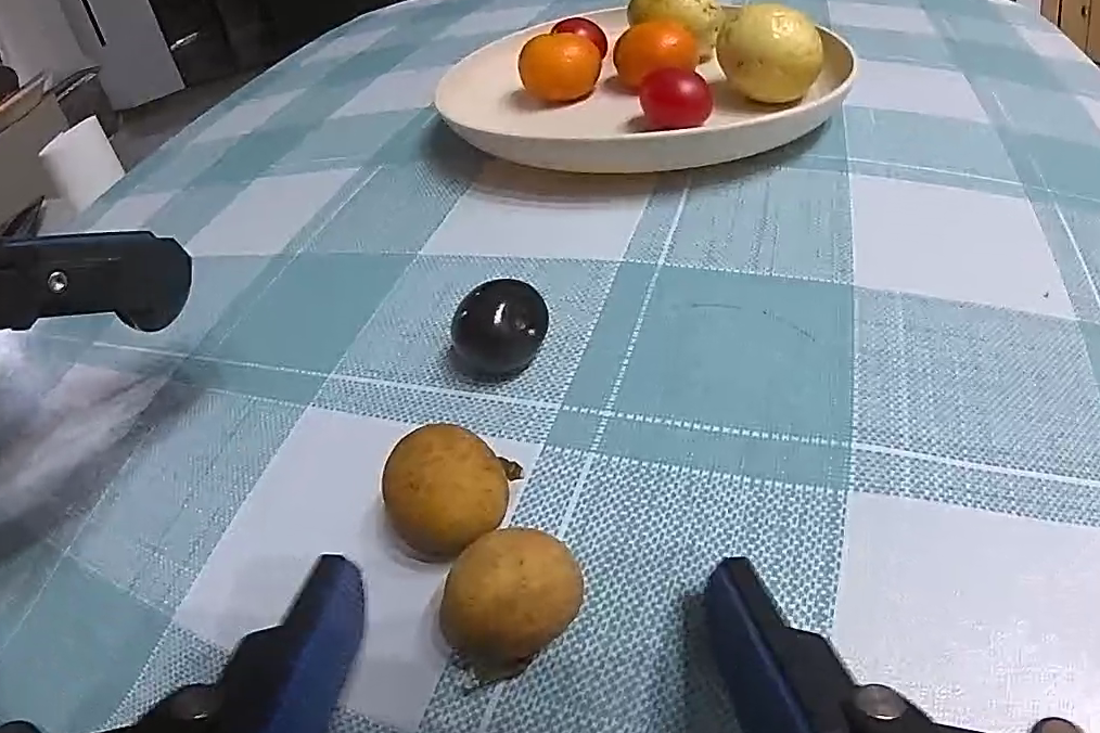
Using a camera frame where z increases straight out from the lens, is the z value of the small brown-yellow fruit @ (445, 483) smaller than that of the red tomato @ (674, 95)?
Answer: Yes.
To shift a zoomed-in viewing window from the dark round fruit @ (499, 331) over to the red tomato @ (674, 95), would the window move left or right?
Answer: Right.
To help a person at the camera spot the dark round fruit @ (499, 331), should I tell them it's left or right of the red tomato @ (674, 95)?
Answer: Left.
Would the small brown-yellow fruit @ (445, 483) need a longer hook than the small orange mandarin @ (559, 66) to pull it in to the camera?
Answer: No.
